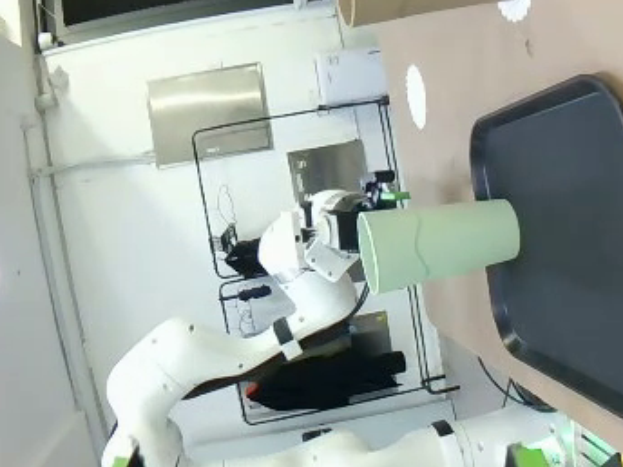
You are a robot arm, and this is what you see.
**Is the spot at (265,19) more in the foreground than the spot at (19,431)?**
no

**Is the spot at (243,424) more in the foreground than the spot at (430,221)?**
no

**Give an estimate of the distance between the spot at (265,19) and the spot at (243,424).**
about 2.79 m

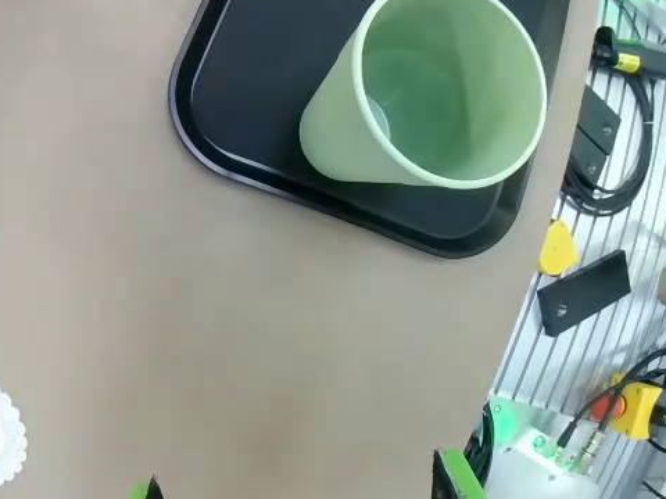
**Is the spot at (63,162) more in the foreground than the spot at (633,65)?**
yes

**Is the spot at (558,96) more in the foreground than the mint cup at (434,83)?**
no

**Give an estimate of the distance between the spot at (63,162) and the mint cup at (434,83).**
about 0.23 m

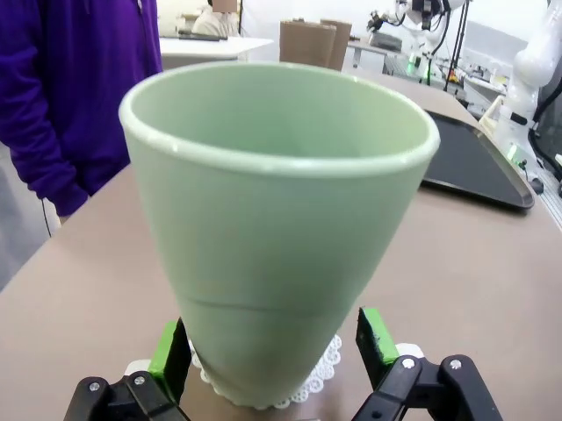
**Is the spot at (432,271) more in the foreground than the spot at (42,98)?**
yes

**Is the spot at (543,265) more in the foreground than the spot at (279,73)?**
no

**Give an estimate of the distance between the spot at (279,73) and the spot at (438,65).**
about 2.64 m

